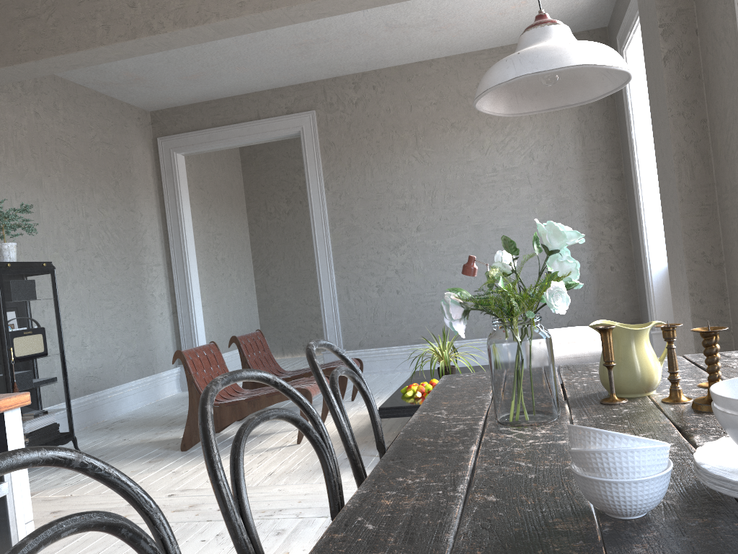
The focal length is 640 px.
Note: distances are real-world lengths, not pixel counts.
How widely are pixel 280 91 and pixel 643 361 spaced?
645 centimetres

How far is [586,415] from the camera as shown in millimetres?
1318

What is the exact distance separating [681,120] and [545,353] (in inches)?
108

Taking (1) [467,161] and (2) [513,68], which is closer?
(2) [513,68]

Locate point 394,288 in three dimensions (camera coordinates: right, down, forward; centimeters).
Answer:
(-2, 13, 695)

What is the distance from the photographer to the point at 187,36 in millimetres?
4188

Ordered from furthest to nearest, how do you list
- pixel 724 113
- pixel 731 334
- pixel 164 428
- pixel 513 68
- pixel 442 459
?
pixel 164 428 > pixel 731 334 > pixel 724 113 > pixel 513 68 > pixel 442 459

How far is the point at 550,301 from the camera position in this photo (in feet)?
3.98

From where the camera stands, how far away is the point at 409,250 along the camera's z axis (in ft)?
22.6

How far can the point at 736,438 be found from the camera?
803 mm

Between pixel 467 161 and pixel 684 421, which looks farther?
pixel 467 161

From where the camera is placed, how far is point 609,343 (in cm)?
139

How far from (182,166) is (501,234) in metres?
3.82

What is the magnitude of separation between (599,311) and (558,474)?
5.83m

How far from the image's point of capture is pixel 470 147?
6740 millimetres

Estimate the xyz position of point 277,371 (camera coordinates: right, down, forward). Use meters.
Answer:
(-1.05, 0.84, 5.64)

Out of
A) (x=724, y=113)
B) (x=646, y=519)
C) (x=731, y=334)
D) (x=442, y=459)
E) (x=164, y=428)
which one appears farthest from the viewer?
(x=164, y=428)

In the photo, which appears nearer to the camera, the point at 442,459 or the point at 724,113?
the point at 442,459

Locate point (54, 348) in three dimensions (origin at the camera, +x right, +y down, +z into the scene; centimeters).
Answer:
(-256, 53, 477)

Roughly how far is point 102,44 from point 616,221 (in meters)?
4.83

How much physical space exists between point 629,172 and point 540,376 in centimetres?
539

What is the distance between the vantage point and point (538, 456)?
3.53 feet

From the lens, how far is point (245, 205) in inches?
385
